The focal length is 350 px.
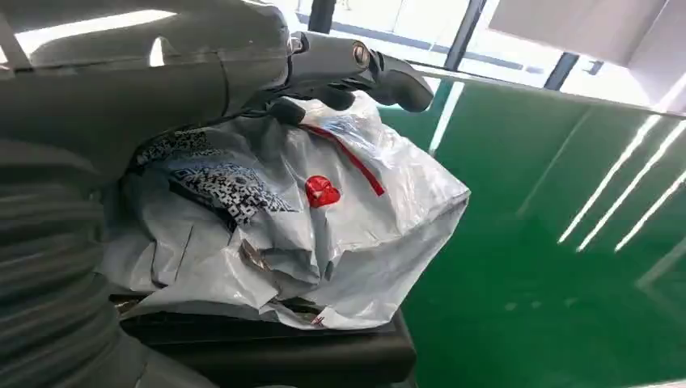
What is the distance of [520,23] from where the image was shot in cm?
195.1

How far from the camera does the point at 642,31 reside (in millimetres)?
1980

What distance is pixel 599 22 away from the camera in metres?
1.953

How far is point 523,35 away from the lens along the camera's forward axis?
198.9 centimetres
